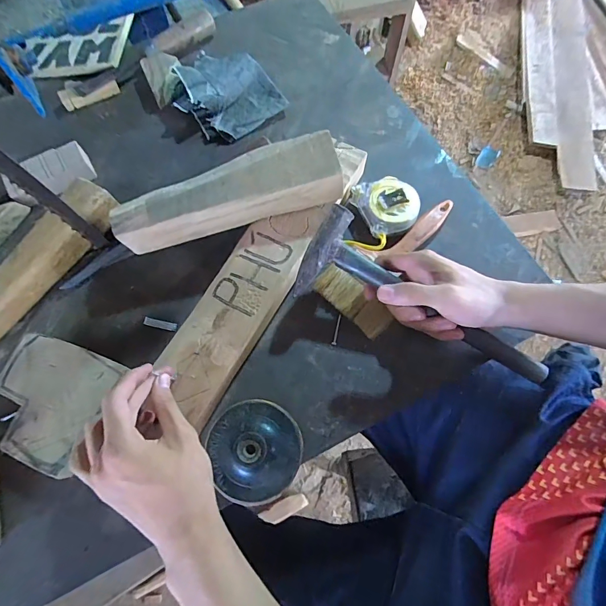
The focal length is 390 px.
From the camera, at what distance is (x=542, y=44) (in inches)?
60.59

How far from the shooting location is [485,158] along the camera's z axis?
4.780 ft

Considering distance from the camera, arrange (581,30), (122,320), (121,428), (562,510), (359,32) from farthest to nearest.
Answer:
1. (581,30)
2. (359,32)
3. (122,320)
4. (562,510)
5. (121,428)

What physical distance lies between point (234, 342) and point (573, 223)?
4.637ft

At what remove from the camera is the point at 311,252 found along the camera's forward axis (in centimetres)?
37.4

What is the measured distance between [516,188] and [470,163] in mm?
191

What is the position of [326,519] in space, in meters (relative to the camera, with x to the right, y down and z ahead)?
(0.058, 0.548, 0.978)

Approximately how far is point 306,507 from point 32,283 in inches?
33.19

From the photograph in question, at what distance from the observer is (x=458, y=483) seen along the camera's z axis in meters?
0.40

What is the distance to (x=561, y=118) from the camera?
145.4cm

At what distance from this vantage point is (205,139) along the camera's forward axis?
1.668ft

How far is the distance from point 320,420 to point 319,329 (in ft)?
0.31

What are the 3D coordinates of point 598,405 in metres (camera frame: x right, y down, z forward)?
(0.296, 0.102, 0.387)

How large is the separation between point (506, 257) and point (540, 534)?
0.28 m

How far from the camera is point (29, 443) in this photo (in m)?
0.36

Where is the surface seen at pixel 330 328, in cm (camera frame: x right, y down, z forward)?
(3.0, 2.7, 41.4)

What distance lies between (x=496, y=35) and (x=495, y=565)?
1969 millimetres

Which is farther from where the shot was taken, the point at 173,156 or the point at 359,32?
the point at 359,32

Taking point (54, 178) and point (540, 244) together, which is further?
point (540, 244)

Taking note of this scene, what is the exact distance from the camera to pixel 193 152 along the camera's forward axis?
0.51 metres

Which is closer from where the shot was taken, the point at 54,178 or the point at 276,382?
the point at 276,382

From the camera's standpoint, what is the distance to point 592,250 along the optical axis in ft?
4.26

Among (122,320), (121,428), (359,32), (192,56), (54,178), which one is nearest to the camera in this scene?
(121,428)
